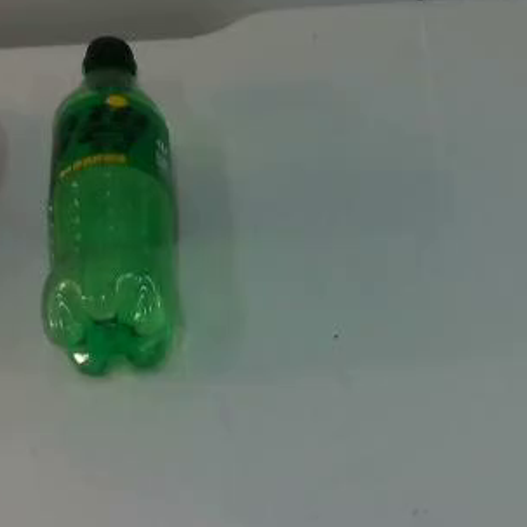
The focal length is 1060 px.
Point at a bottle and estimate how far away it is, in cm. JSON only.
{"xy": [110, 303], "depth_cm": 48.8}
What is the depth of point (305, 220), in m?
0.587
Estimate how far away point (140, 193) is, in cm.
52.8
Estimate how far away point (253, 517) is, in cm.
46.0
